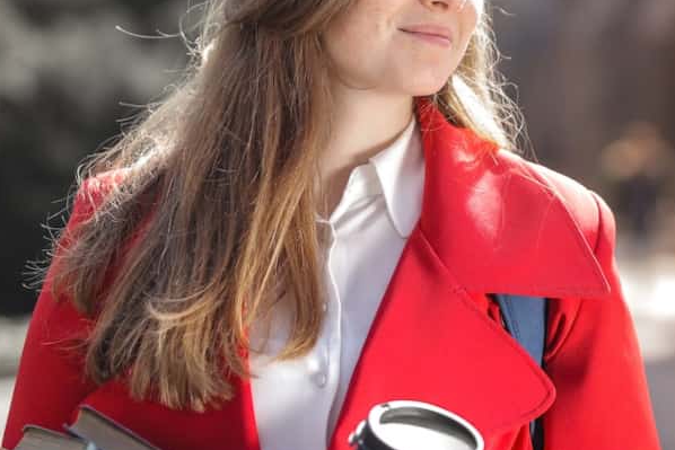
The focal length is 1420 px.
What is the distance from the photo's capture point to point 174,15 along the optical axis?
19415 mm

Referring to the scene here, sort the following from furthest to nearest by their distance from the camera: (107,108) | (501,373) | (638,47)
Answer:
(638,47) → (107,108) → (501,373)

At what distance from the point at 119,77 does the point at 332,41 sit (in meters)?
17.2

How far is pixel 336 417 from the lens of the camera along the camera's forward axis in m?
1.83

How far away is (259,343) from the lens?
72.9 inches

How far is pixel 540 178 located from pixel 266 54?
0.42 m

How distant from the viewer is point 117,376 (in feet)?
6.01

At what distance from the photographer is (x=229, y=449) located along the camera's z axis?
5.89 ft

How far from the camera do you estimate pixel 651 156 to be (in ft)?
71.0

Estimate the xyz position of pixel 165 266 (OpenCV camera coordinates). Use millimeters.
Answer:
(-226, 55, 1867)

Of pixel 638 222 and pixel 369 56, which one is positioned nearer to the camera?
pixel 369 56

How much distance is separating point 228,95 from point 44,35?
1787 centimetres

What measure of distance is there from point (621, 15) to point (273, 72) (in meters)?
46.6

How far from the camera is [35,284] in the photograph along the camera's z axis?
232cm

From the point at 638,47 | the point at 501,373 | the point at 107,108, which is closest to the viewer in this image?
the point at 501,373

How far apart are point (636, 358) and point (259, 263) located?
515 mm

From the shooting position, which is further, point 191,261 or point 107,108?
point 107,108

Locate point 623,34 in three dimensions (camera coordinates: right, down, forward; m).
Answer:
(9.48, -6.32, 46.72)

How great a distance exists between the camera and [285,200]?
1874 mm

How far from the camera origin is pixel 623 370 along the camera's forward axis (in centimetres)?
184

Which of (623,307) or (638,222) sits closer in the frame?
(623,307)

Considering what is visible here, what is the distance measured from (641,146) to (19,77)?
9616 mm

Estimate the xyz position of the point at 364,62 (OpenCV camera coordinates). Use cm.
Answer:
(4, -22, 188)
